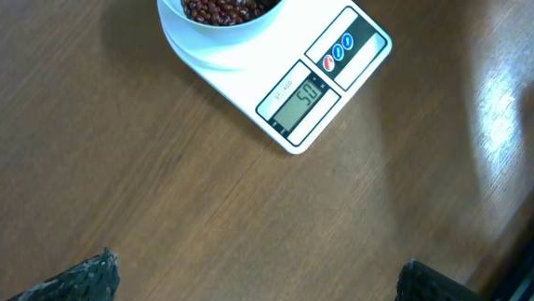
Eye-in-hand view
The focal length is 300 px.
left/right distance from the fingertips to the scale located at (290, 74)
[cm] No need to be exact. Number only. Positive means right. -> +3
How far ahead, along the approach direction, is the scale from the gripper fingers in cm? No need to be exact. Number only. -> 23
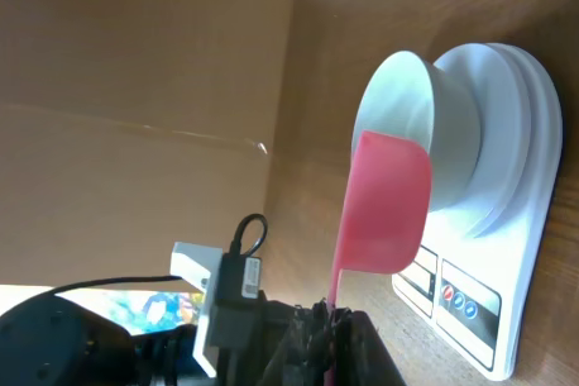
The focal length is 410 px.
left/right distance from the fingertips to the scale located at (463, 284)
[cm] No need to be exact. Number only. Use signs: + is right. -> +9
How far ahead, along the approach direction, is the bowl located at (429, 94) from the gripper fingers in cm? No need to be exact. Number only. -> 17
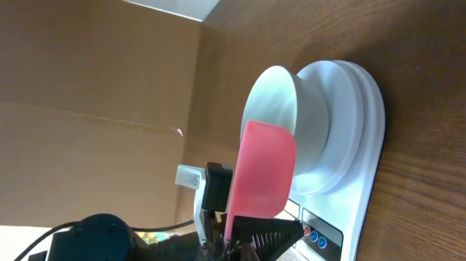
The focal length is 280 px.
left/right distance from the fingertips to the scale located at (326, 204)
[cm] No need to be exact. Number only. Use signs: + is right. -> +9
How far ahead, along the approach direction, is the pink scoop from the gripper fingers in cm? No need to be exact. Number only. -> 3
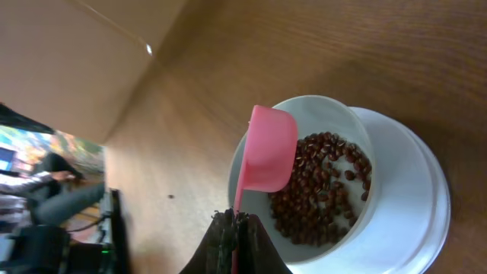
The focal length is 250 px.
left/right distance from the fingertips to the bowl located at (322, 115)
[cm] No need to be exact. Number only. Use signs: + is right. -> +6
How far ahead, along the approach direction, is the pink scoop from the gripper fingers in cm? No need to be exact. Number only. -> 3
